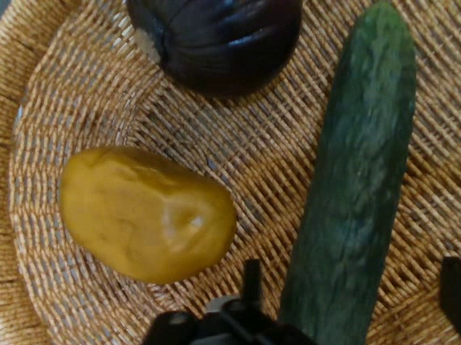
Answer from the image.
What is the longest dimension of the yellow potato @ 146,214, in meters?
about 0.089 m

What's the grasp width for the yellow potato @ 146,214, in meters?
about 0.062 m

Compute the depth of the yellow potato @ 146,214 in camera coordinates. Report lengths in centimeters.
about 22.9 cm

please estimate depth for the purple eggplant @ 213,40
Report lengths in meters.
about 0.197 m

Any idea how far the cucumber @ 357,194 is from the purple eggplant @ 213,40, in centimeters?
about 8.4 cm

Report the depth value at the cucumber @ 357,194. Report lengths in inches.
about 7.7 in

